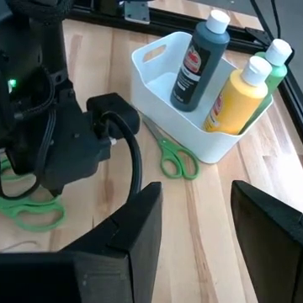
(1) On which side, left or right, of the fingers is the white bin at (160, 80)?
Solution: left
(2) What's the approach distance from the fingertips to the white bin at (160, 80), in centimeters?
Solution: about 40.2 centimeters
